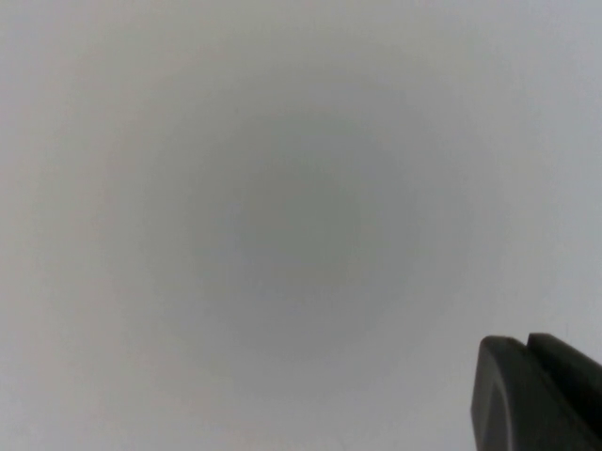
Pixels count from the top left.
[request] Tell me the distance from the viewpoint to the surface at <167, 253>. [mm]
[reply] 545 millimeters
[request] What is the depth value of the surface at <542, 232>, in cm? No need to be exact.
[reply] 59 centimeters
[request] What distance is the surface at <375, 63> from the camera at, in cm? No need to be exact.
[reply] 54 centimeters
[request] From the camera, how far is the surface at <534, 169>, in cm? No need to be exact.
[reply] 58 centimeters
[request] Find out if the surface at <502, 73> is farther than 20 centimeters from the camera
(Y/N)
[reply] Y
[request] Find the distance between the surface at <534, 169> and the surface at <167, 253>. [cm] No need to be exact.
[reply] 37 centimeters
